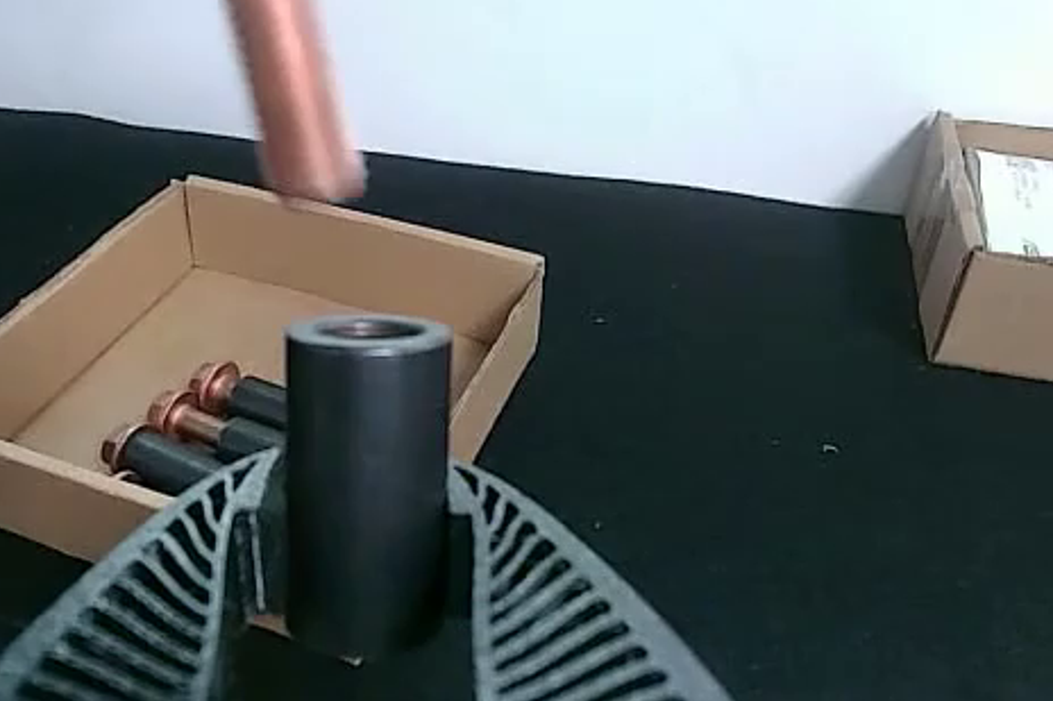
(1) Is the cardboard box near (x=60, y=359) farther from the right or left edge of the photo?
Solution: right
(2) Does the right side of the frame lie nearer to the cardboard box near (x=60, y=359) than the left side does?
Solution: no
